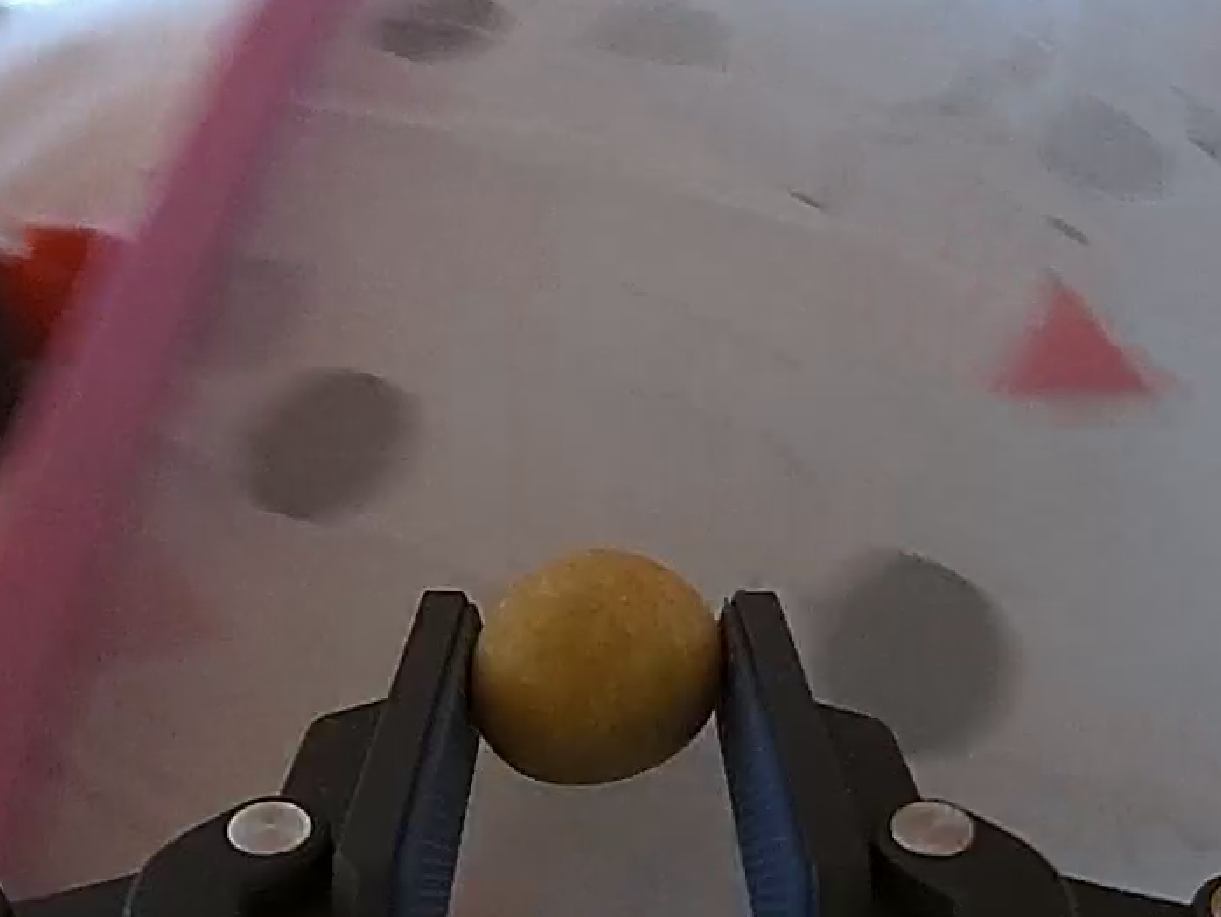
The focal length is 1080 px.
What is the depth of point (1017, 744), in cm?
13.2
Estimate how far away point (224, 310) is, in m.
0.202
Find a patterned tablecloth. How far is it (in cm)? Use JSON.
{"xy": [1144, 235], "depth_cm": 18.7}
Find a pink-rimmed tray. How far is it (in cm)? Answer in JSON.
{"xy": [202, 235], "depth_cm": 20.3}
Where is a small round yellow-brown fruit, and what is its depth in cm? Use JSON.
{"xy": [599, 664], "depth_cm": 10.2}
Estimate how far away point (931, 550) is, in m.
0.153
